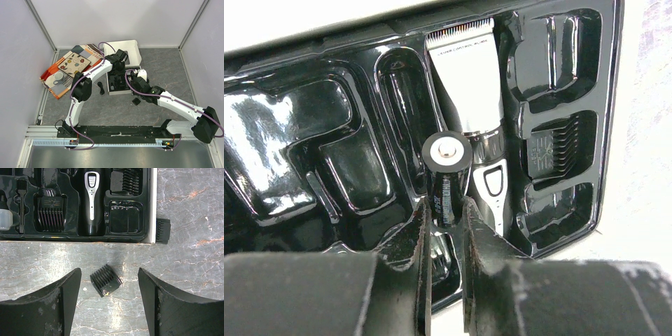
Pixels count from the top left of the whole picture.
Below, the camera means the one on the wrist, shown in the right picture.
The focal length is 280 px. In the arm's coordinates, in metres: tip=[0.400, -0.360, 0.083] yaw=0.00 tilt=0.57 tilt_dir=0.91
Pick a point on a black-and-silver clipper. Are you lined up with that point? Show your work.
Black-and-silver clipper: pixel (469, 91)
Where the gripper would land: (449, 203)
Gap right in the image: about 0.021 m
Gap up in the image: about 0.055 m
Image right, in the arm's axes = (cos(yaw), sin(yaw)) = (cos(0.00), sin(0.00)) = (1.000, 0.000)
Image up, in the arm's axes = (-sin(yaw), cos(yaw)) = (0.000, 1.000)
Move = gap right * image right + gap up * image up = 0.021 * (1.000, 0.000) + 0.055 * (0.000, 1.000) = (0.021, 0.055) m
Goal = tip + move = (0.400, -0.360) + (0.021, 0.055) = (0.421, -0.305) m
Length of the move = sqrt(0.021^2 + 0.055^2) = 0.059 m
Lined up (within 0.02 m)? 0.059 >= 0.02, so no
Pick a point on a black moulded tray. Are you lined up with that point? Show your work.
Black moulded tray: pixel (287, 133)
Where the gripper would land: (449, 203)
Gap right in the image: about -0.078 m
Gap up in the image: about 0.032 m
Image right, in the arm's axes = (cos(yaw), sin(yaw)) = (cos(0.00), sin(0.00)) = (1.000, 0.000)
Image up, in the arm's axes = (-sin(yaw), cos(yaw)) = (0.000, 1.000)
Move = gap right * image right + gap up * image up = -0.078 * (1.000, 0.000) + 0.032 * (0.000, 1.000) = (-0.078, 0.032) m
Goal = tip + move = (0.400, -0.360) + (-0.078, 0.032) = (0.322, -0.328) m
Length of the move = sqrt((-0.078)^2 + 0.032^2) = 0.084 m
Lined up (within 0.02 m)? 0.084 >= 0.02, so no
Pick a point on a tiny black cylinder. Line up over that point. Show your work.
Tiny black cylinder: pixel (446, 175)
Where the gripper would land: (449, 203)
Gap right in the image: about -0.012 m
Gap up in the image: about 0.034 m
Image right, in the arm's axes = (cos(yaw), sin(yaw)) = (cos(0.00), sin(0.00)) = (1.000, 0.000)
Image up, in the arm's axes = (-sin(yaw), cos(yaw)) = (0.000, 1.000)
Move = gap right * image right + gap up * image up = -0.012 * (1.000, 0.000) + 0.034 * (0.000, 1.000) = (-0.012, 0.034) m
Goal = tip + move = (0.400, -0.360) + (-0.012, 0.034) = (0.388, -0.326) m
Length of the move = sqrt((-0.012)^2 + 0.034^2) = 0.036 m
Lined up before the move (within 0.02 m)? 0.036 >= 0.02, so no
